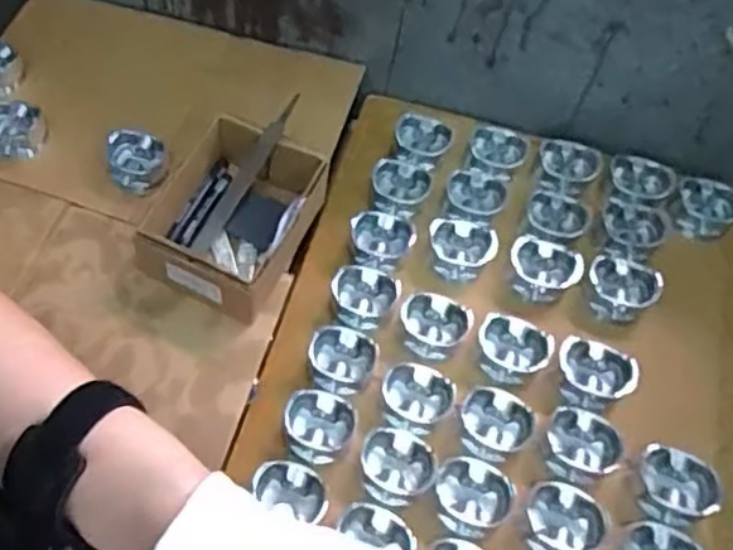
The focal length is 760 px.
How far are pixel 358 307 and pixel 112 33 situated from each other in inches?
22.16

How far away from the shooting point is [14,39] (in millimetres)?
1024

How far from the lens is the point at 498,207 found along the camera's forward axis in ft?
3.26

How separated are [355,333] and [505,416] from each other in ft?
0.59

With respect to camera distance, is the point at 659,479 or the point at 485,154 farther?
the point at 485,154

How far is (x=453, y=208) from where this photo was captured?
992mm

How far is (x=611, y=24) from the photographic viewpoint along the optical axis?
94.6 cm

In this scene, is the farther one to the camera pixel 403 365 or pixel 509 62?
pixel 509 62

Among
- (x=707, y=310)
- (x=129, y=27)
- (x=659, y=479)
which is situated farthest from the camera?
(x=129, y=27)

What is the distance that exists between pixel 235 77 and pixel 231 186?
0.826 ft

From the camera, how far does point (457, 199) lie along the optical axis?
39.38 inches

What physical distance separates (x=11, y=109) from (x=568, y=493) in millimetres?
791

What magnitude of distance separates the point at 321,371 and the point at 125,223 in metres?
0.30

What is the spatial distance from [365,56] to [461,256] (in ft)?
1.07

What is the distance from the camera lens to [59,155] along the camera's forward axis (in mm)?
995

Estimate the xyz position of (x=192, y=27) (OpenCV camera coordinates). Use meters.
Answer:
(-0.261, -0.373, 1.094)

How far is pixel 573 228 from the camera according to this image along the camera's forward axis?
0.99 m

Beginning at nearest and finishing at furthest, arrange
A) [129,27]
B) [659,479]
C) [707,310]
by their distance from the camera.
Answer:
[659,479]
[707,310]
[129,27]

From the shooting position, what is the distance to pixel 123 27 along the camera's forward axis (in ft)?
3.53

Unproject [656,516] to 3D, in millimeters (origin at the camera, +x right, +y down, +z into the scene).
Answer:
(279, 235, 834)

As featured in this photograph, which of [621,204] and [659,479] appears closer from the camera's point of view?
[659,479]

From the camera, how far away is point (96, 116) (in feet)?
3.42

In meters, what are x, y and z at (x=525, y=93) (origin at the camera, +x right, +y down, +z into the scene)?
(0.210, -0.246, 1.057)
